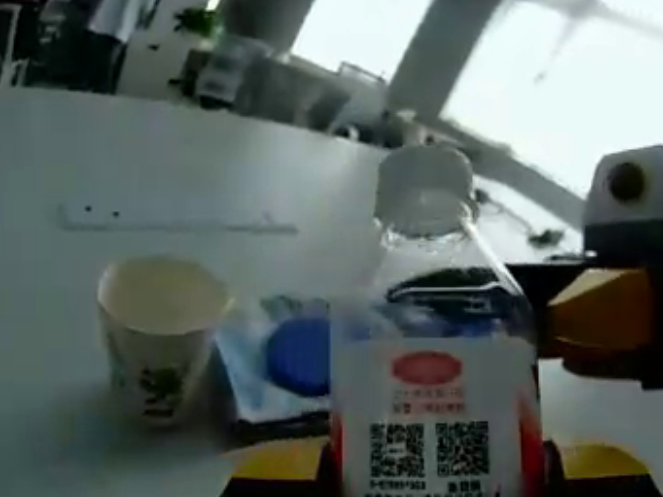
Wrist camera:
Input: Range to the spot at pixel column 525, row 259?
A) 1.47 meters
B) 0.83 meters
Output: B
Input: Depth of the spot at pixel column 72, row 231 minus depth of the spot at pixel column 197, row 270?
A) 0.11 meters
B) 0.29 meters
C) 0.07 meters
D) 0.18 meters
Output: A
Input: I need to know: is the spot at pixel column 393, row 20 over 2.1 meters from the camera?
A) No
B) Yes
Output: B
Input: Where along the depth axis is the spot at pixel column 452, row 131, counting from the camera?
A) 2.67 meters
B) 1.47 meters
Output: A
Input: Give me the direct distance from the spot at pixel column 129, row 51 to the spot at pixel column 72, row 231.
A) 1.53 meters
B) 2.75 meters
Output: B
Input: Find out if the spot at pixel column 502, row 109 is farther than 4 meters from the camera
A) Yes
B) No
Output: B
